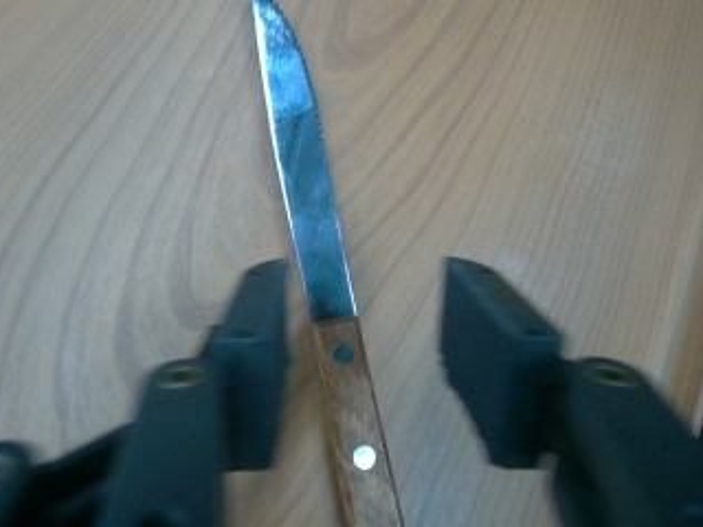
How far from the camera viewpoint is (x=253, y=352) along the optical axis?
0.075 m

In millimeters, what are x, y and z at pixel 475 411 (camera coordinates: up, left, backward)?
(-27, -23, -88)

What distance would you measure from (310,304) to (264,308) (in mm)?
35

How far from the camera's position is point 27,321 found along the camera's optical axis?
0.125 meters

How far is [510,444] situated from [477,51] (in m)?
0.137

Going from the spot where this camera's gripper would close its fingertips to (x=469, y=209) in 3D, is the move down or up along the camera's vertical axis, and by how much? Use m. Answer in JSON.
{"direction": "up", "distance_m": 0.025}

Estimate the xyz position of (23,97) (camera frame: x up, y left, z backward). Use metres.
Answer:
(0.049, 0.098, -0.136)

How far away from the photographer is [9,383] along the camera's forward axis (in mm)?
122

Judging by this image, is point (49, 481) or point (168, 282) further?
point (168, 282)

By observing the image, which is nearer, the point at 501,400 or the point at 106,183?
the point at 501,400

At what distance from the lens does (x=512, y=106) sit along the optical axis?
166mm

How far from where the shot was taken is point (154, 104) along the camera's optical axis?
143 millimetres

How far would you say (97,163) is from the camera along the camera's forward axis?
0.136m

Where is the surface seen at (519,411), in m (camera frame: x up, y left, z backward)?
(-0.024, -0.027, -0.077)

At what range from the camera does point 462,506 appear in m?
0.140

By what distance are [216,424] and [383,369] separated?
0.087 m

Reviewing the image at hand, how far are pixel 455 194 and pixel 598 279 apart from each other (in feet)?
0.182

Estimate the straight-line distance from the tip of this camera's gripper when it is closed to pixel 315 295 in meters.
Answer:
0.014

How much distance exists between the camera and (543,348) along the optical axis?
7.5cm

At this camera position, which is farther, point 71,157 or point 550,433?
point 71,157

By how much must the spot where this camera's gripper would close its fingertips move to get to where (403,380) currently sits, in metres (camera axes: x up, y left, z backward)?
(-0.027, -0.011, -0.029)

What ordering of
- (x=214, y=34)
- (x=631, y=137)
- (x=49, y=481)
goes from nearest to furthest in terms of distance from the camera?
(x=49, y=481), (x=214, y=34), (x=631, y=137)

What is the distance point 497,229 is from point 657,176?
0.066 meters

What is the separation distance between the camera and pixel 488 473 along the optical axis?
5.62 inches

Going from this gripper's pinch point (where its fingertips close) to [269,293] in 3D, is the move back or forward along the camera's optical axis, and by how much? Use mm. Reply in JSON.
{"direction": "back", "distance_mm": 23}

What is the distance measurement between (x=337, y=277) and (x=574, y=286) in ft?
0.279

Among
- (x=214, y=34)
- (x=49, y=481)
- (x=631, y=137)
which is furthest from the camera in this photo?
(x=631, y=137)
